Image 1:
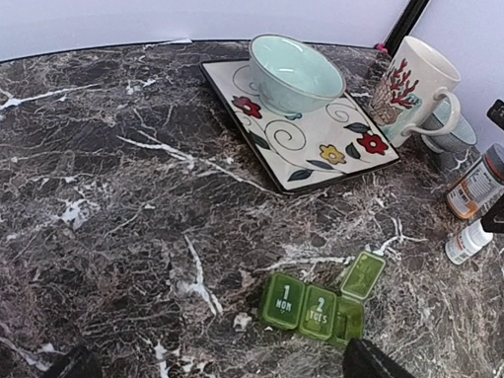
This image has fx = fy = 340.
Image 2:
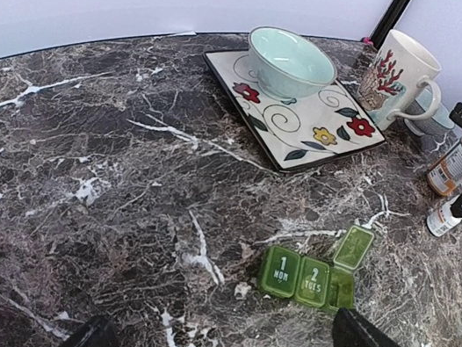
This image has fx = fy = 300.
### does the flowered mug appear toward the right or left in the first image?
Right.

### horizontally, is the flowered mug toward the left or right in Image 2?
Right.

